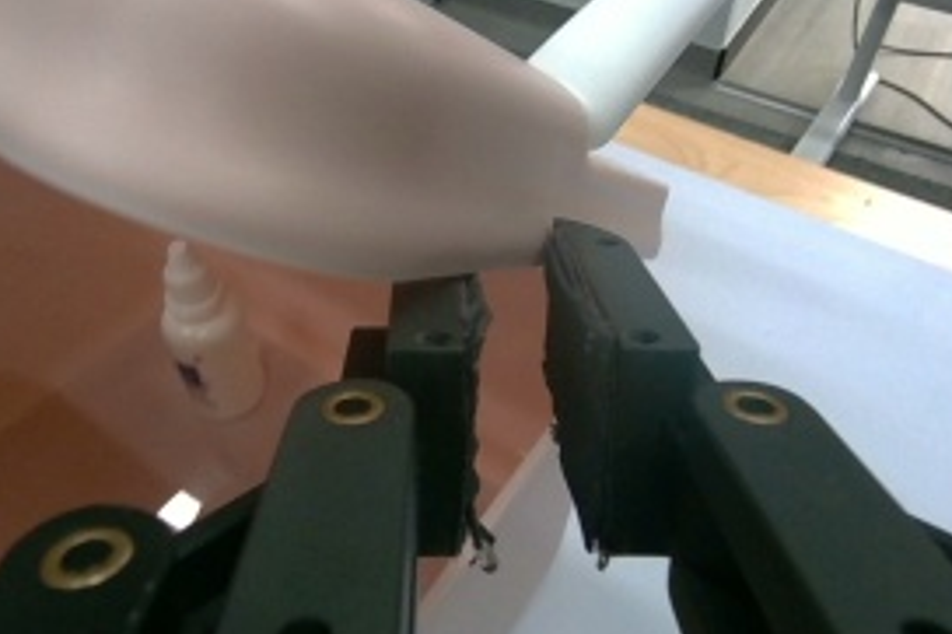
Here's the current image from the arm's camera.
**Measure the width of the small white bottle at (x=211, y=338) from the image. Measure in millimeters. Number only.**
29

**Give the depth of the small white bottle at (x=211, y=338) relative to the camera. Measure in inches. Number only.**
10.8

